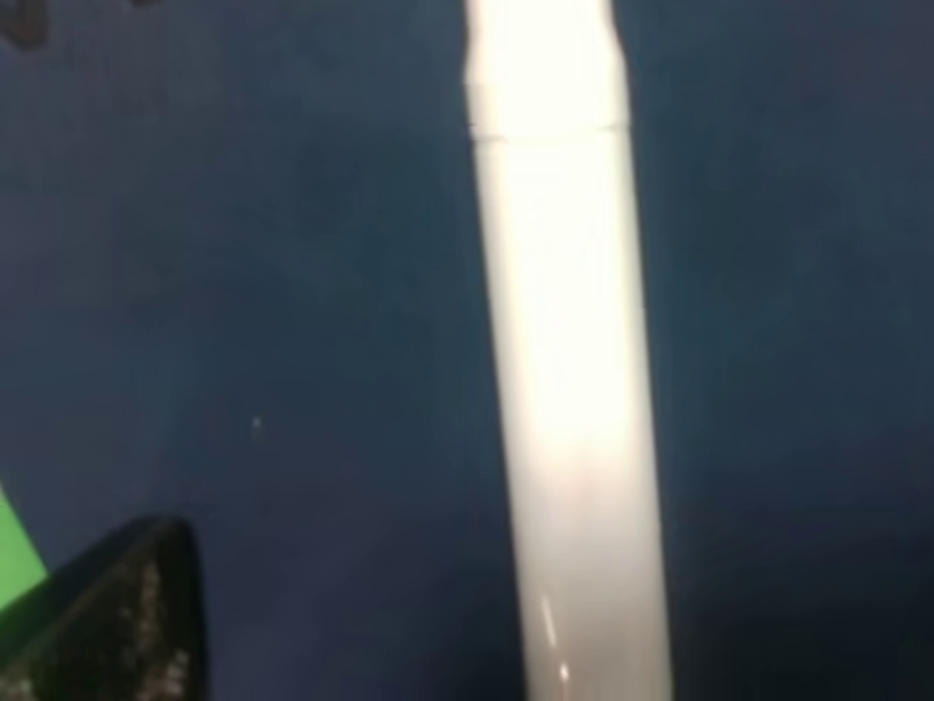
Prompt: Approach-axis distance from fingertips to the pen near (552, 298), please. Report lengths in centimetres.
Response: The axial distance from the jaws to the pen near (552, 298) is 0.5cm.

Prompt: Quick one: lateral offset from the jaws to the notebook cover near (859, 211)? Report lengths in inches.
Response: I need to move sideways to line up with the notebook cover near (859, 211), and the move is 1.3in to the right.

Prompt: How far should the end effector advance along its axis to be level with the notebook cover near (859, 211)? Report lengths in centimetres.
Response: The forward distance from the fingertips along the tool axis to the notebook cover near (859, 211) is 1.8cm.

